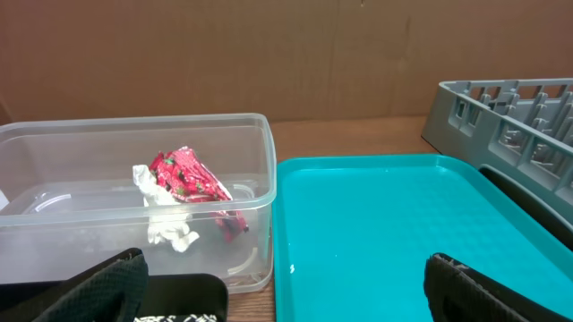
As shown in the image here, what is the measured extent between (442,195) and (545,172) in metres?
0.111

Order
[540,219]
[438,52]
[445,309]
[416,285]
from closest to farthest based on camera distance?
[445,309] < [416,285] < [540,219] < [438,52]

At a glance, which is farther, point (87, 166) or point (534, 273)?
point (87, 166)

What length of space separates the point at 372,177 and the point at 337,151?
0.096 metres

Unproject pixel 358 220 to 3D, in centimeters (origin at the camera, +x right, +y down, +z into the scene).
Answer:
(8.5, 7.0, 34.9)

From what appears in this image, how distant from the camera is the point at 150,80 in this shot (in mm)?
557

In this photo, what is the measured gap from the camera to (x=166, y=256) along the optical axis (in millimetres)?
242

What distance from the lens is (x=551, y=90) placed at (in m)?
0.579

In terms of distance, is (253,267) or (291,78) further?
(291,78)

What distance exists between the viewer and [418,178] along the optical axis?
425mm

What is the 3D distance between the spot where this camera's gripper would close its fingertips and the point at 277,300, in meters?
0.175

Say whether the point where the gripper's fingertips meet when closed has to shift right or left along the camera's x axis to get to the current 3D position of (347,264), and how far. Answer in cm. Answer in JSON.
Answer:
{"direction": "right", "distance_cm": 6.2}

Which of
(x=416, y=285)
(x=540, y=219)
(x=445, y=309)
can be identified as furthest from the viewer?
(x=540, y=219)

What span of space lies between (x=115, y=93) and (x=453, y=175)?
61.8cm

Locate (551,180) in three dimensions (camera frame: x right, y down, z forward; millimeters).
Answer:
(298, 21, 325)

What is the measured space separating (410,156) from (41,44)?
2.172 feet

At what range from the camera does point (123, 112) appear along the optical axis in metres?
0.584

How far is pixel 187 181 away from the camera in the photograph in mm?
309

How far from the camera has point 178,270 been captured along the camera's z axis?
0.253 m

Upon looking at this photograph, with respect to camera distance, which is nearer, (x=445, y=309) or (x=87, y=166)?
(x=445, y=309)

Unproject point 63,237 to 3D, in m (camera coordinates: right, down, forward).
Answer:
(-0.172, 0.058, 0.221)

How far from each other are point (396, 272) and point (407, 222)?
0.265 feet

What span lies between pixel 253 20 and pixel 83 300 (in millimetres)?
535

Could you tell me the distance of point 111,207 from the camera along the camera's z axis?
1.206 ft

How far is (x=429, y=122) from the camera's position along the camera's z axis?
0.537m

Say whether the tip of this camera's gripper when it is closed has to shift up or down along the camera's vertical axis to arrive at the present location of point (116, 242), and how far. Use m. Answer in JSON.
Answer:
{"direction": "down", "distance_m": 0.031}

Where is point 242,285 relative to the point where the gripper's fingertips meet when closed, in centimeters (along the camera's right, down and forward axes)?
(-4.1, 8.1, 17.2)
